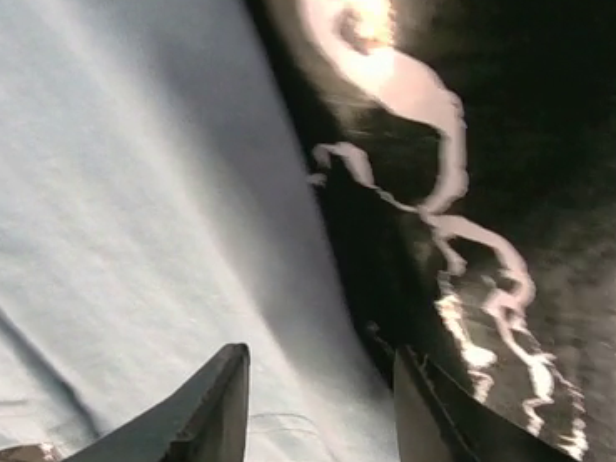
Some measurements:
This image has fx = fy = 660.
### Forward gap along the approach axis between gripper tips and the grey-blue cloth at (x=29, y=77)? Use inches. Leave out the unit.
2.0

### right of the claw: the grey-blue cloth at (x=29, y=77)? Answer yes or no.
No.

